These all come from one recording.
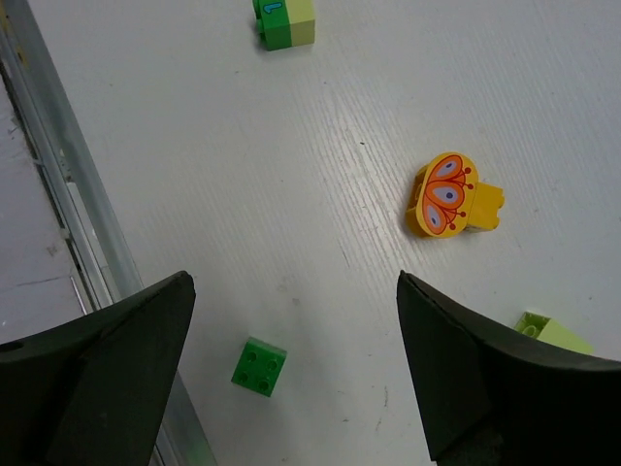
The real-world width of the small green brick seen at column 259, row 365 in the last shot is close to 3.2 cm.
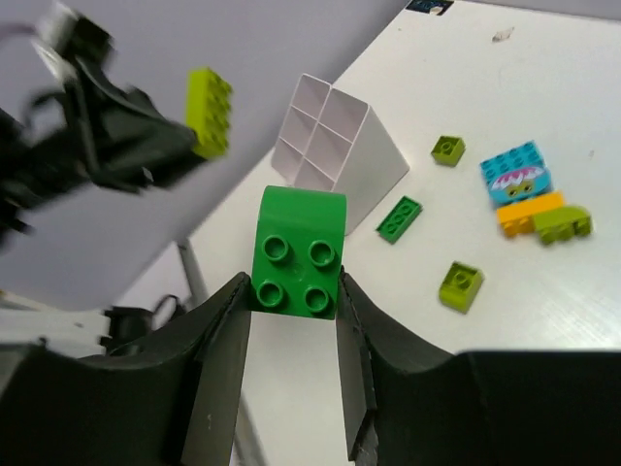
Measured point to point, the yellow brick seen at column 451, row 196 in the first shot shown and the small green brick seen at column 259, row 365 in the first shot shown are 18.5 cm apart.
